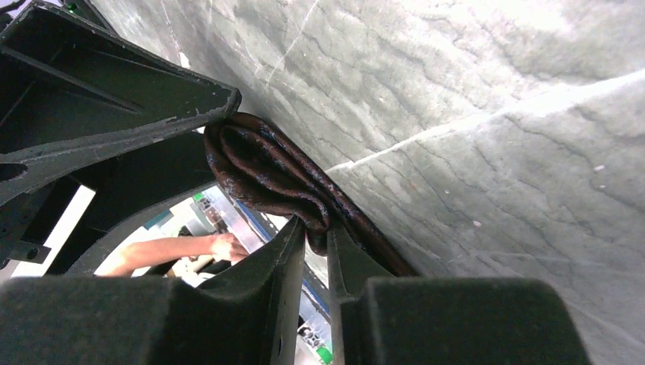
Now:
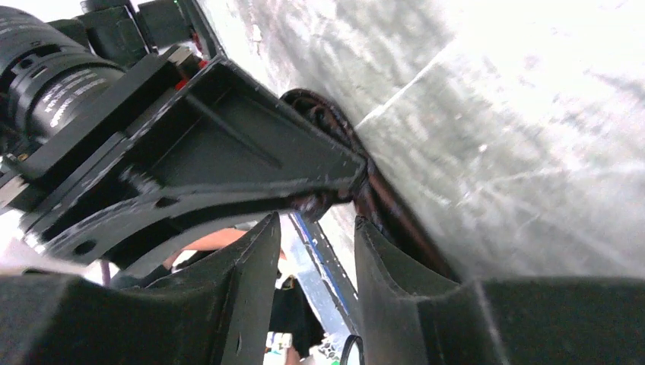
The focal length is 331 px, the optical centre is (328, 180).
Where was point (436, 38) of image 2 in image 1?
[416, 118]
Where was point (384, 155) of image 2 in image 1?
[359, 204]
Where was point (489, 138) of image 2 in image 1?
[484, 218]
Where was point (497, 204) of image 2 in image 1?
[495, 270]
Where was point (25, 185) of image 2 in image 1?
out of view
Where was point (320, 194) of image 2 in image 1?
moved
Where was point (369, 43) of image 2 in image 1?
[331, 103]
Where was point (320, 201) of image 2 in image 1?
moved
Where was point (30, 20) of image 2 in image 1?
out of view
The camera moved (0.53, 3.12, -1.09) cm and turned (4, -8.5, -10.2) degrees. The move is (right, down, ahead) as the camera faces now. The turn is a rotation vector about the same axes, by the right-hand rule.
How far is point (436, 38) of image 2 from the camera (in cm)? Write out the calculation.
Same point in image 1: (416, 118)
Lens distortion: small
With the camera's turn undone = (416, 118) rotated by (-4, 8.5, 10.2) degrees = (478, 161)
Disparity in y = 161 - 38 = 123 px
Pixels from centre = 161 - 180 = -19 px
Depth = (focal length × move down - pixels from centre × move ahead) / disparity = (331 × 3.12 - (-19) × (-1.09)) / 123 = (1032.72 - 20.71) / 123 = 1012.01 / 123 = 8.2 cm
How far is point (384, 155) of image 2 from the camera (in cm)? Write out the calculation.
Same point in image 1: (359, 204)
Lens distortion: small
With the camera's turn undone = (359, 204) rotated by (-4, 8.5, 10.2) degrees = (403, 238)
Disparity in y = 238 - 155 = 83 px
Pixels from centre = 238 - 180 = 58 px
Depth = (focal length × move down - pixels from centre × move ahead) / disparity = (331 × 3.12 - 58 × (-1.09)) / 83 = (1032.72 - (-63.22)) / 83 = 1095.94 / 83 = 13.2 cm
